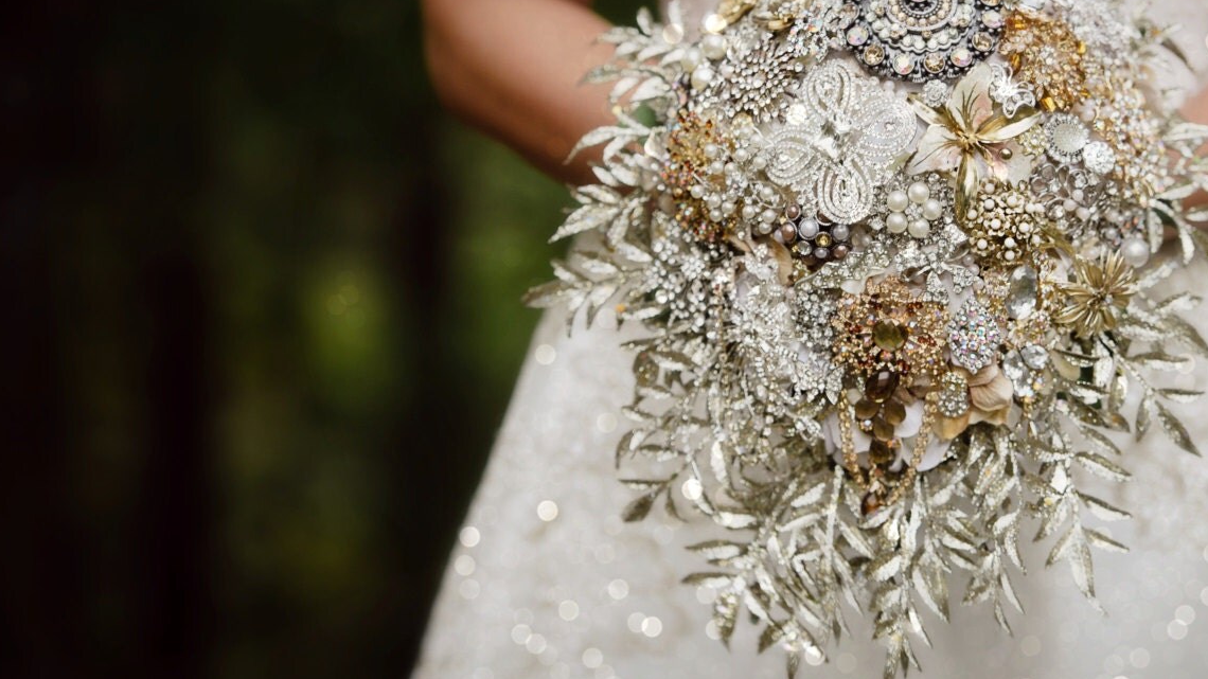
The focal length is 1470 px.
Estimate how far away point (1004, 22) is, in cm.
64.7
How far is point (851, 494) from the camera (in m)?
0.662
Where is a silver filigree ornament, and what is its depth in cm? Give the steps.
Pixel: (839, 141)
Edges: (807, 208), (868, 77)
Size in the image = √((868 − 807)² + (208 − 77)²) = 145 px
Physical size ≈ 6.2 cm
Depth = focal length × physical size ÷ size in the image = 1470 × 6.2 ÷ 145 = 62.9 cm
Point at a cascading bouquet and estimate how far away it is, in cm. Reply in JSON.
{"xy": [892, 266], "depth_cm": 63.2}
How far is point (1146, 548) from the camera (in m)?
0.815
